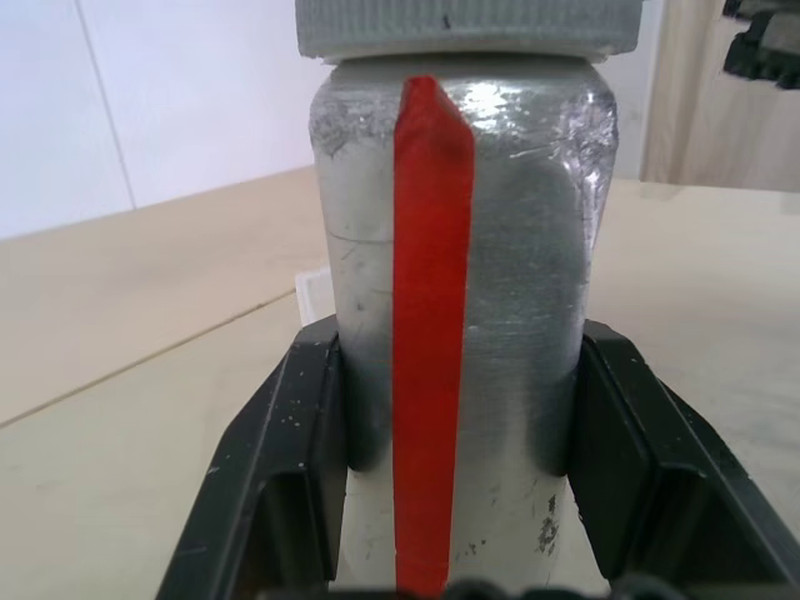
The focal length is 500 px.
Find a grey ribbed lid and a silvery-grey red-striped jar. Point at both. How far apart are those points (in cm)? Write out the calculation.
Grey ribbed lid: pixel (338, 30), depth ~ 6.1 cm
Silvery-grey red-striped jar: pixel (538, 111), depth ~ 6.0 cm
Difference across the image ~ 2.7 cm
Depth difference = 6.1 - 6.0 = 0.1 cm
Straight-line distance = sqrt(difference across the image**2 + depth difference**2) = sqrt(2.7**2 + 0.1**2) = 2.7 cm
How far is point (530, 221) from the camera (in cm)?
6.3
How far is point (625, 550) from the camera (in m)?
0.07
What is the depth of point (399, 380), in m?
0.07
